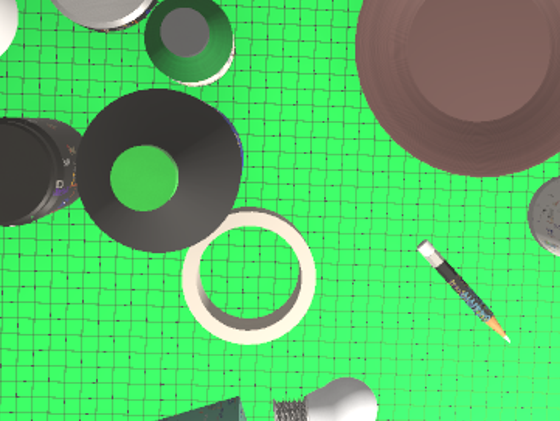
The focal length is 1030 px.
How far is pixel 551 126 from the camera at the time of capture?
2.540 ft

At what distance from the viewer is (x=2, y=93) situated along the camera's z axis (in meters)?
0.776

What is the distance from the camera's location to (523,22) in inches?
30.65

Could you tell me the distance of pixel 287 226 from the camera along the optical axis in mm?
742

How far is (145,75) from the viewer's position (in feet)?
2.551

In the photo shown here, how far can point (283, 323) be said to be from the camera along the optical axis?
29.42 inches

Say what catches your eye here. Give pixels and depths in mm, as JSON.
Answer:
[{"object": "bulb", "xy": [331, 409], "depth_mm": 760}, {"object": "pencil", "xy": [459, 286], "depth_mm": 787}]

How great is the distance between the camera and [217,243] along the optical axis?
2.590 ft
